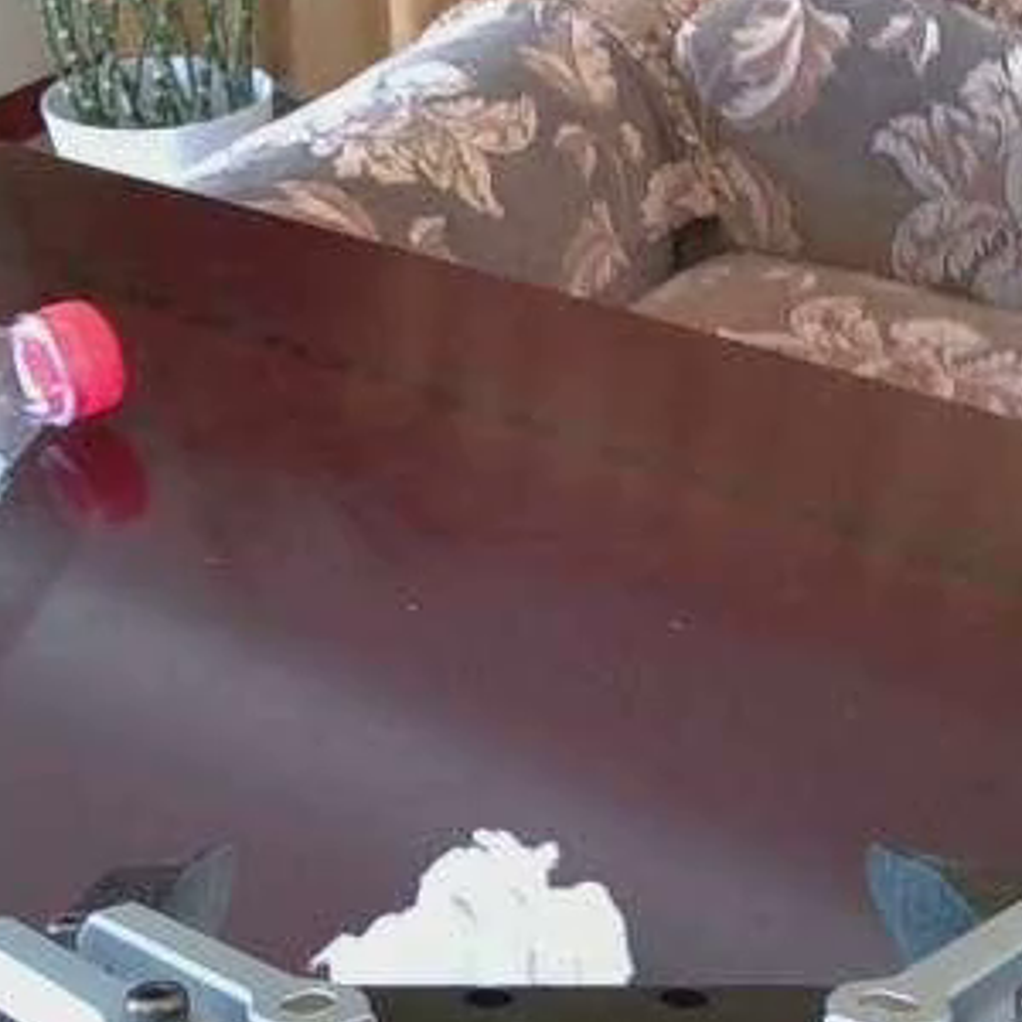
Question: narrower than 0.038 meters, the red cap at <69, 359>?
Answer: Yes

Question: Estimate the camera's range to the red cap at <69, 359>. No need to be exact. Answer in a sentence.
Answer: The z-distance from the camera to the red cap at <69, 359> is 37 centimeters.

